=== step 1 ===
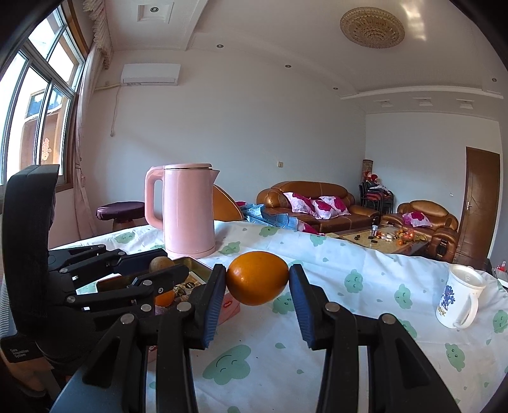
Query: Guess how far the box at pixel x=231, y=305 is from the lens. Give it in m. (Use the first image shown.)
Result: about 0.26 meters
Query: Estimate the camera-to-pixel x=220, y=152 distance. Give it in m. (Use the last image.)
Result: about 2.54 meters
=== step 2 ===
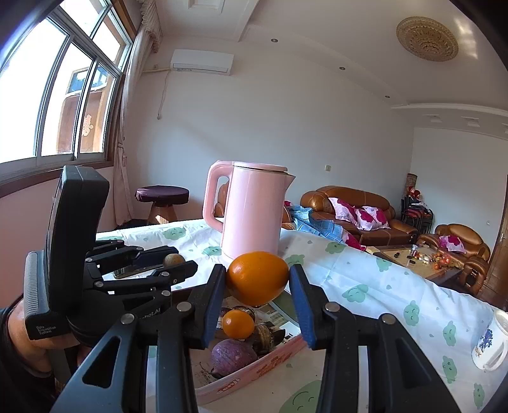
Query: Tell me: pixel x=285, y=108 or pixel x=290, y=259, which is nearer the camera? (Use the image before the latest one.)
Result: pixel x=290, y=259
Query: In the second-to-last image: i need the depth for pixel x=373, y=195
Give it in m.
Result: about 3.43 meters
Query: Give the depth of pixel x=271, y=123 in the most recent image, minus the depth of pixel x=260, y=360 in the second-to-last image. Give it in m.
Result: 2.22 meters
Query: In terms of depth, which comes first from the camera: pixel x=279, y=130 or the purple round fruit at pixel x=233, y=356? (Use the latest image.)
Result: the purple round fruit at pixel x=233, y=356
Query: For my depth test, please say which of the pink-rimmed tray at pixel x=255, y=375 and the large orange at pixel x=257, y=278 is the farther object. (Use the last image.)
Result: the pink-rimmed tray
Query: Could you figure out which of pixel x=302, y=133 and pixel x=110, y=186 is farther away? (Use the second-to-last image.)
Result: pixel x=302, y=133
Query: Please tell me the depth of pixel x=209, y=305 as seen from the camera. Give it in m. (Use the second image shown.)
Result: about 0.08 meters
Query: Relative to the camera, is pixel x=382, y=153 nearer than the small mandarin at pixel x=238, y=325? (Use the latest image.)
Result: no
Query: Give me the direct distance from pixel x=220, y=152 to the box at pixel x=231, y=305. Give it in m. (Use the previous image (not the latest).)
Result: about 2.55 meters
